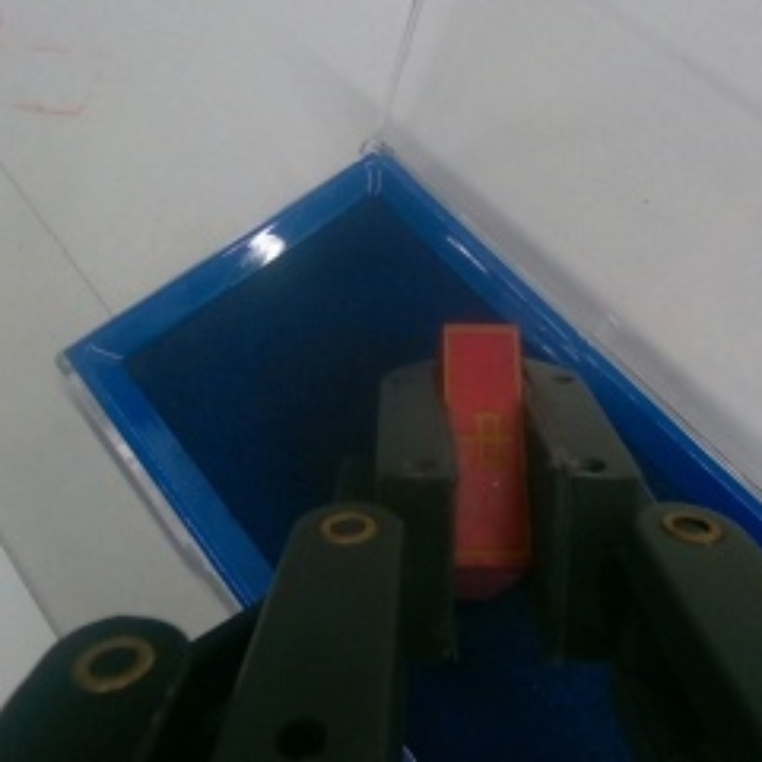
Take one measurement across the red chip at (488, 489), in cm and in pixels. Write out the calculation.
Actual size ≈ 3.7 cm
Endpoints: (479, 326), (495, 592)
Apparent size = √((495 − 479)² + (592 − 326)²) = 266 px
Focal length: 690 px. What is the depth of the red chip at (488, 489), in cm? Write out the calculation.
Depth = focal length × actual size / apparent size = 690 × 3.7 / 266 = 9.6 cm
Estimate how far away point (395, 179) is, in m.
0.15
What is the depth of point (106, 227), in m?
0.17
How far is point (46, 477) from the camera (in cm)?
14.5
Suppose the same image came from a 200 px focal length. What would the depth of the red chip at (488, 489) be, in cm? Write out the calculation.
Depth = focal length × actual size / apparent size = 200 × 3.7 / 266 = 2.8 cm
